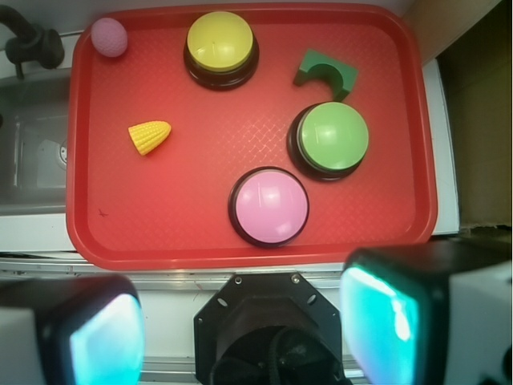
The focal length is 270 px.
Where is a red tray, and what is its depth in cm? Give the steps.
Location: (200, 241)
Opposite edges: (68, 141), (428, 129)
Size in pixels = sqrt((428 - 68)^2 + (141 - 129)^2) = 360 px
Actual size ≈ 41.2 cm
Depth = focal length * actual size / size in pixels = 270 * 41.2 / 360 = 30.9 cm
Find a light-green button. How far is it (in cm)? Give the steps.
Location: (331, 139)
Opposite edges: (309, 112), (359, 162)
Size in pixels = sqrt((359 - 309)^2 + (162 - 112)^2) = 71 px
Actual size ≈ 7.4 cm
Depth = focal length * actual size / size in pixels = 270 * 7.4 / 71 = 28.1 cm
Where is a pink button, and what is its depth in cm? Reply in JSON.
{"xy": [270, 206], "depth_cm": 26.5}
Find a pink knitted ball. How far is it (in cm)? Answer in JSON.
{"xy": [109, 37], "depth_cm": 28.2}
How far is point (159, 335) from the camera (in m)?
0.288
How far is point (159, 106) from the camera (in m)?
0.308
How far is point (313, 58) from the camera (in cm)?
29.2
